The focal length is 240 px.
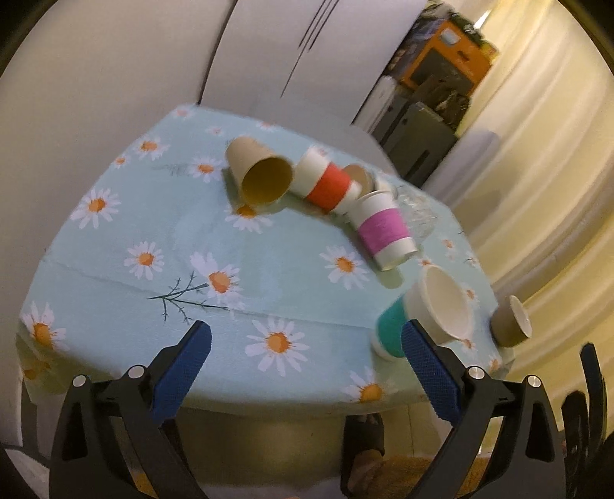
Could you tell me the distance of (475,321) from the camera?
340 mm

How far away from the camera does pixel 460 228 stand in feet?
1.95

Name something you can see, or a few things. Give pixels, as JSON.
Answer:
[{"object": "small brown cup", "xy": [511, 326]}]

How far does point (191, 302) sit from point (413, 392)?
0.803ft

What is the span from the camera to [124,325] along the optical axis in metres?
0.14

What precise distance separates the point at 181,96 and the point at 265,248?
124.5 cm

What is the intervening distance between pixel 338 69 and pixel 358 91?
0.655ft

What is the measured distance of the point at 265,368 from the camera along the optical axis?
17.2 cm

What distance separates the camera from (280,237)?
27.0cm

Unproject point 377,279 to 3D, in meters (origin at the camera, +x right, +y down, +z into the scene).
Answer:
(0.090, 0.038, 0.295)

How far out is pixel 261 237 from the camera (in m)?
0.26

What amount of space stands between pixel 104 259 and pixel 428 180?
1.37m

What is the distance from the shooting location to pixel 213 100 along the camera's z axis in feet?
4.05

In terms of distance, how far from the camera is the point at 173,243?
0.20m

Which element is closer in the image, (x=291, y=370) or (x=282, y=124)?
(x=291, y=370)

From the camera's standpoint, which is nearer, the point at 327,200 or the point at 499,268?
the point at 327,200

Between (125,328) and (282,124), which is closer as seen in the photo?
(125,328)

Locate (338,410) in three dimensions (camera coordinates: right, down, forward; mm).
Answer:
(28, 143, 176)
